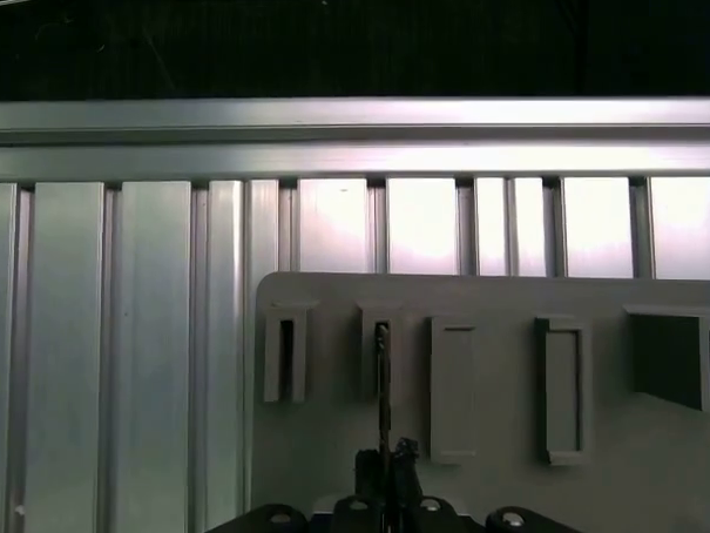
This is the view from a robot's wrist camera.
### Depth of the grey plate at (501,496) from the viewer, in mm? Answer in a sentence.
Measured from the camera, the grey plate at (501,496) is 196 millimetres away.

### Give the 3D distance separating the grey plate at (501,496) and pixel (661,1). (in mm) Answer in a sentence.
Between the grey plate at (501,496) and pixel (661,1), the distance is 1236 millimetres.

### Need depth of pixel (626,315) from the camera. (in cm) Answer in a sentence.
The z-distance from the camera to pixel (626,315) is 20.1 centimetres.

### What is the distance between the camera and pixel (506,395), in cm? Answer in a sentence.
From the viewpoint of this photo, pixel (506,395) is 19.7 centimetres away.

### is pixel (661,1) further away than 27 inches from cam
yep

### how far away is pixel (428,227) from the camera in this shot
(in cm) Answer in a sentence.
Looking through the camera, pixel (428,227) is about 20.8 centimetres away.

